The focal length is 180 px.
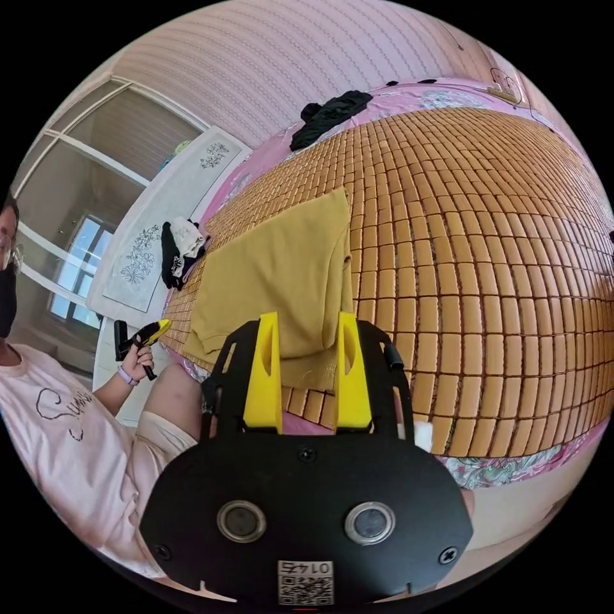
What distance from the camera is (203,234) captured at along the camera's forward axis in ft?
2.412

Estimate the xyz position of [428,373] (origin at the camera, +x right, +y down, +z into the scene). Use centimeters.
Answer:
(11.9, 5.7, 14.9)

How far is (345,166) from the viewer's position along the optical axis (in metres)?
0.352

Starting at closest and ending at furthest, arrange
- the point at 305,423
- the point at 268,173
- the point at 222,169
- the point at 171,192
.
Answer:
the point at 305,423, the point at 268,173, the point at 171,192, the point at 222,169

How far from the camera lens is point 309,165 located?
45.6 centimetres

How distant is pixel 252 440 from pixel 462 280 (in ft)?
0.750

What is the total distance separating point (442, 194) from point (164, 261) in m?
1.063

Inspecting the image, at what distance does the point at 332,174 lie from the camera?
1.198ft

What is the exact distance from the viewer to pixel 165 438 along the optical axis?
0.311m

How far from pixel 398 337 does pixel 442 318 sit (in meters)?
0.052

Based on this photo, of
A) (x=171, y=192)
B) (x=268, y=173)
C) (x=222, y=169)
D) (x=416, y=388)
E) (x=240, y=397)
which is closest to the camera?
(x=240, y=397)

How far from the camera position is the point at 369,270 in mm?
227

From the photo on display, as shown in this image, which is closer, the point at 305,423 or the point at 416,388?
the point at 416,388

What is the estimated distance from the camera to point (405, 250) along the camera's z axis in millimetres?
204

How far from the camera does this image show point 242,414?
2.36 inches

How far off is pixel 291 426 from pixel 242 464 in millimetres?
207

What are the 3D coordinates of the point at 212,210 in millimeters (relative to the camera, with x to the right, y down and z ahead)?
(-697, -767, 1082)

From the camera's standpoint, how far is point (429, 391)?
14.2 centimetres

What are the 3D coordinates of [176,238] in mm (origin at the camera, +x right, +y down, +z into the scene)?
(-632, -368, 684)

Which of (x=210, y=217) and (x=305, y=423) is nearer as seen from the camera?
(x=305, y=423)

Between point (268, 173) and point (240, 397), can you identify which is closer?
point (240, 397)

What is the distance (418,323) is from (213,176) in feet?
5.764

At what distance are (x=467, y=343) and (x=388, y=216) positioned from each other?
20.7 cm
